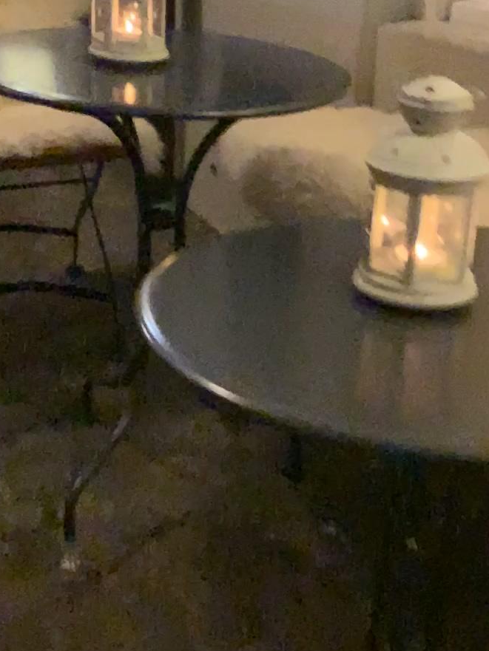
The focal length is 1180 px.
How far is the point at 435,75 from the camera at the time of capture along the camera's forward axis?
2277 mm

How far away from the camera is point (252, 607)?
1824mm

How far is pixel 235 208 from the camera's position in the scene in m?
2.03

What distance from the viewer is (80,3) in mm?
2605

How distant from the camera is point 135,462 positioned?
7.24 feet

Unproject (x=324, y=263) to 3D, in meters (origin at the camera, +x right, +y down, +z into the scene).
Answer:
(0.08, -0.06, 1.22)

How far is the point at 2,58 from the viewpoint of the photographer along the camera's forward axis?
1.75 meters

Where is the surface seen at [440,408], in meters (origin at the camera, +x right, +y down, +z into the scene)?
(0.15, 0.06, 0.91)

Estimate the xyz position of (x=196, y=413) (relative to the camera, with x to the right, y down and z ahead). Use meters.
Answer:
(-0.10, 0.18, 2.39)

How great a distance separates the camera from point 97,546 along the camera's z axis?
1.98 m

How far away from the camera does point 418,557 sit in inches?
48.9

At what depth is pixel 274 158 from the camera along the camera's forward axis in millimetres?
2158
